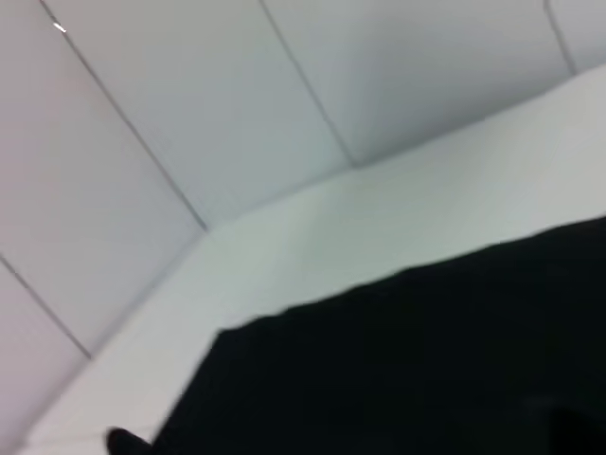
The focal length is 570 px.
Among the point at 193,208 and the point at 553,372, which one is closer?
the point at 553,372

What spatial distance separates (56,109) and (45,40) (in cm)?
12.3

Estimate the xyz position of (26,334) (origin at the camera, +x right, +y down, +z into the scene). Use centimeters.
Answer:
(-44.4, 16.4, 91.2)

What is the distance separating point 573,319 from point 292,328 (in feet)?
1.059

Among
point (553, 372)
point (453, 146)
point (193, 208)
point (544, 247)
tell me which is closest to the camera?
point (553, 372)

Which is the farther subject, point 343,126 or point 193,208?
point 193,208

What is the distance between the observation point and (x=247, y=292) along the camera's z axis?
838mm

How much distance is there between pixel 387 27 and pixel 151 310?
2.007 ft

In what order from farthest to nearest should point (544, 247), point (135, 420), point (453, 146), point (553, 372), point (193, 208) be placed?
point (193, 208)
point (453, 146)
point (135, 420)
point (544, 247)
point (553, 372)

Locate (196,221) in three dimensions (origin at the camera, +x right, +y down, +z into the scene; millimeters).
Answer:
(-239, -18, 1223)

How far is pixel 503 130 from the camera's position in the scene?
821 millimetres

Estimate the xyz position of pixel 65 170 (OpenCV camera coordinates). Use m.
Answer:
(-0.422, -0.104, 1.007)

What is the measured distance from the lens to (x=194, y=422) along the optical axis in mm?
622

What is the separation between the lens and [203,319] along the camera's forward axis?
84.8 cm

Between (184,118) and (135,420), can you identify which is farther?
(184,118)

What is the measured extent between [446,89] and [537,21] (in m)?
0.155

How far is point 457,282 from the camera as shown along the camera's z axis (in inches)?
22.13

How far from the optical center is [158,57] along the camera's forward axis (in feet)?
3.332

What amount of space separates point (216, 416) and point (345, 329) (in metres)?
0.163

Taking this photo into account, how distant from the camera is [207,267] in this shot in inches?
40.71

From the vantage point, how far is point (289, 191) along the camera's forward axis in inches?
43.52

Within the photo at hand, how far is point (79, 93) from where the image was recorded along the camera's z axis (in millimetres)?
1051

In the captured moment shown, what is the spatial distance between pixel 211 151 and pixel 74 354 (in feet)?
1.431
